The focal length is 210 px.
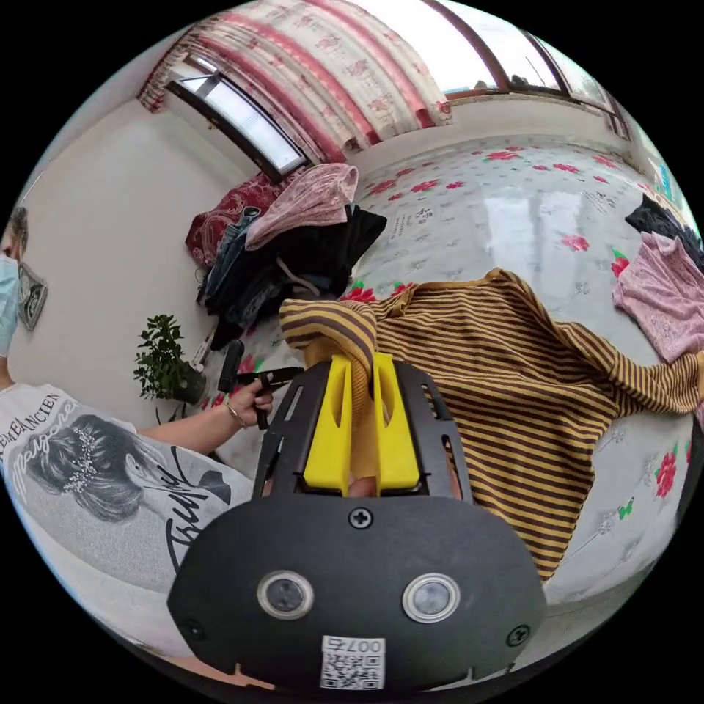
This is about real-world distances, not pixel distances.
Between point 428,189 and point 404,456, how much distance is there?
4.294ft

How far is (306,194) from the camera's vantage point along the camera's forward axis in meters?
0.496

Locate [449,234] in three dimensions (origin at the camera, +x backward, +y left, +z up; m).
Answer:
(-0.603, -0.355, 0.439)

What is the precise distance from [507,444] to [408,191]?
1.328 meters

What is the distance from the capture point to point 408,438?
0.231 ft

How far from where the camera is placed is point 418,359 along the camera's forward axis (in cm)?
43.6

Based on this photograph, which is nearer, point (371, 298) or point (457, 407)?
point (457, 407)

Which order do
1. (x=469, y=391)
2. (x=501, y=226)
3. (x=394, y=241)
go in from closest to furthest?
1. (x=469, y=391)
2. (x=501, y=226)
3. (x=394, y=241)

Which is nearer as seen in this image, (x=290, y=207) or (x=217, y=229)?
(x=290, y=207)

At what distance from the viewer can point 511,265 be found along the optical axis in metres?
0.421

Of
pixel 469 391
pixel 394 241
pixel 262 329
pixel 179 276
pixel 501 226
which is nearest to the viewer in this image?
pixel 469 391

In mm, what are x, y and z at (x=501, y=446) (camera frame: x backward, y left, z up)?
(-271, -254, -148)

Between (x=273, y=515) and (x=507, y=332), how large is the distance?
47.7 centimetres

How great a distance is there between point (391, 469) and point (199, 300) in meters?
1.935

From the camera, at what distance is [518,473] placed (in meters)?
0.234

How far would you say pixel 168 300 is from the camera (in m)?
1.226

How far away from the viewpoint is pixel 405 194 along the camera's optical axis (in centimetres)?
95.0

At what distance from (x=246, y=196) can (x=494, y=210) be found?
1668 millimetres

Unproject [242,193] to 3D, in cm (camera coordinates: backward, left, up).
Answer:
(-117.0, 84.1, 128.4)

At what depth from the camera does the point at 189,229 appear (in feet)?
4.137

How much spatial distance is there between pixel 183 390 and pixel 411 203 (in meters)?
1.616

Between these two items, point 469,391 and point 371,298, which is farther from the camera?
point 371,298

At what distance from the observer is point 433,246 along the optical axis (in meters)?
0.616
